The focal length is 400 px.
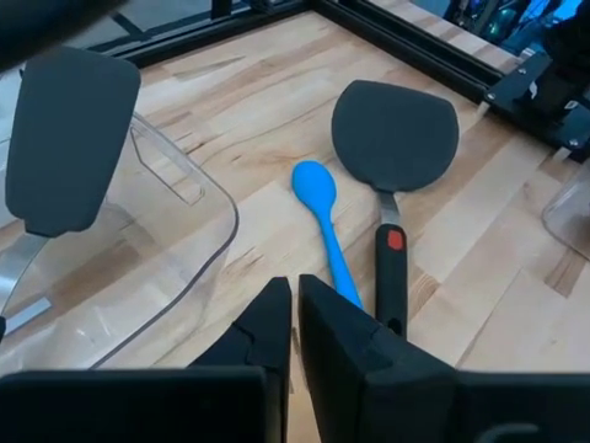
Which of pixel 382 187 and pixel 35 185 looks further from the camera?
pixel 382 187

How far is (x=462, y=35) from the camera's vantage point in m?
0.675

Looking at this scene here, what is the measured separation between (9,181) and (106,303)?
0.105 meters

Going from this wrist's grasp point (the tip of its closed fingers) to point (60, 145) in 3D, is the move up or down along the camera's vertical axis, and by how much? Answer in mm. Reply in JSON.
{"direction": "up", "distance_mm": 69}

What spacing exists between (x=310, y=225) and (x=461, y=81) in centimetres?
34.0

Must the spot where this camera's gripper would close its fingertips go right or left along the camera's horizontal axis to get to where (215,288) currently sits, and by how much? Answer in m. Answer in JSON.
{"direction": "left", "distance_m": 0.063}

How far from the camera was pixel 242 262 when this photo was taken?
32.7cm

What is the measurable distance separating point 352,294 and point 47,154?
9.46 inches

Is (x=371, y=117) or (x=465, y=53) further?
(x=465, y=53)

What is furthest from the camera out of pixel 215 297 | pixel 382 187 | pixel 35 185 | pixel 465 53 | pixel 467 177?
pixel 465 53

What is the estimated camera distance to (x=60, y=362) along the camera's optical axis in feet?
0.817

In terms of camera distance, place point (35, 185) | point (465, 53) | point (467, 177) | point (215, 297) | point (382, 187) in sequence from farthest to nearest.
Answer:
point (465, 53)
point (467, 177)
point (382, 187)
point (215, 297)
point (35, 185)

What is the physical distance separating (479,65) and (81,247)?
22.25 inches

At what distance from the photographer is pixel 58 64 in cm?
24.7

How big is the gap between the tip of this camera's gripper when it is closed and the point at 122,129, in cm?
19.5

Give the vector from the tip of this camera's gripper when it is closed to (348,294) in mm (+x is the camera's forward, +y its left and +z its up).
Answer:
(208, -41, -38)

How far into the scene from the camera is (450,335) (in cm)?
32.5

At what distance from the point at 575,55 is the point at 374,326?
514 mm

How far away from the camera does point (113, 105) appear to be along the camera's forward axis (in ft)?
0.815

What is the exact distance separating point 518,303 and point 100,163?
0.354 m

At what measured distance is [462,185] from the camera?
1.455 feet

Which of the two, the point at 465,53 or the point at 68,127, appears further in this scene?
the point at 465,53

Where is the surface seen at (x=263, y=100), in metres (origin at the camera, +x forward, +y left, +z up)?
(0.469, 0.038, 0.143)

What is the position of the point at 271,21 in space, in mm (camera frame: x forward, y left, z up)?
(589, 36, 295)

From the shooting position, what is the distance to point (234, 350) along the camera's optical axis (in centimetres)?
6.5

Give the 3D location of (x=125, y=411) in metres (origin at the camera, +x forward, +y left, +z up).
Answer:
(0.034, 0.015, -0.017)

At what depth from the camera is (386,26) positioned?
24.74 inches
